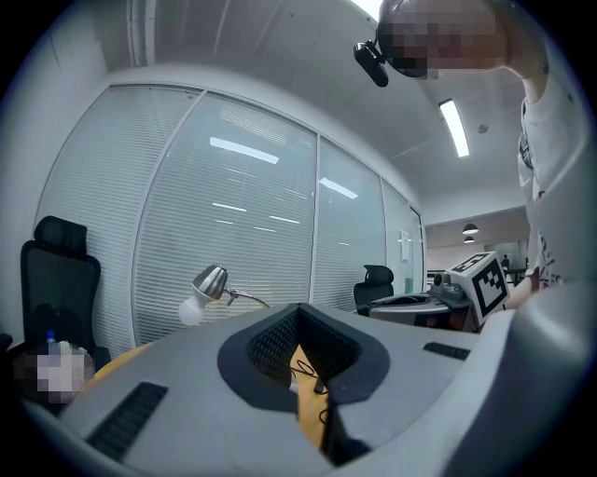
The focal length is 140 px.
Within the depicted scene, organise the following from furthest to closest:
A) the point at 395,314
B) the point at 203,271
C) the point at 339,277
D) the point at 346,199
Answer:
the point at 346,199 → the point at 339,277 → the point at 203,271 → the point at 395,314

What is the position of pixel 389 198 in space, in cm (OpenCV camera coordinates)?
(132.1, -55.2, 179.9)

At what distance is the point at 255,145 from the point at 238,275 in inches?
34.45

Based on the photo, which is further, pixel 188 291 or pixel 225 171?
pixel 225 171

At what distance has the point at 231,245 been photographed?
0.738m

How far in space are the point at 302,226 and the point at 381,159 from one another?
1980mm

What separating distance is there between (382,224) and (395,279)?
76.6 centimetres

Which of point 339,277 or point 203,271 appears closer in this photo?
point 203,271

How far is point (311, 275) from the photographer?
3.150 feet

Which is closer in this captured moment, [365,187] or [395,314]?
[395,314]

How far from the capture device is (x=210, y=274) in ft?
0.721

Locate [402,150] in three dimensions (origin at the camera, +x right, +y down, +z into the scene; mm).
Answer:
(2022, -1684, 2109)

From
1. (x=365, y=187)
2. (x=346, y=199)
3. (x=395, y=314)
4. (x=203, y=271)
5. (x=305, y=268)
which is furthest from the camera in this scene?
(x=365, y=187)

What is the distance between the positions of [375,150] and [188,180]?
2416mm

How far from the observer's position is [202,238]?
26.15 inches

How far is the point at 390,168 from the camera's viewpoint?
2.036 meters

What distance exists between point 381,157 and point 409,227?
1293mm

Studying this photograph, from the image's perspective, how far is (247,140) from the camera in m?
0.851

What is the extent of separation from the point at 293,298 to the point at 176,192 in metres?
0.946

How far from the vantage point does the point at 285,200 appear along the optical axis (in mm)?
941

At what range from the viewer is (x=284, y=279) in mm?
869

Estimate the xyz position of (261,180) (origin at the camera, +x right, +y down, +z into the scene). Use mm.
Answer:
(-241, -373, 872)

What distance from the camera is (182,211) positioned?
2.039ft
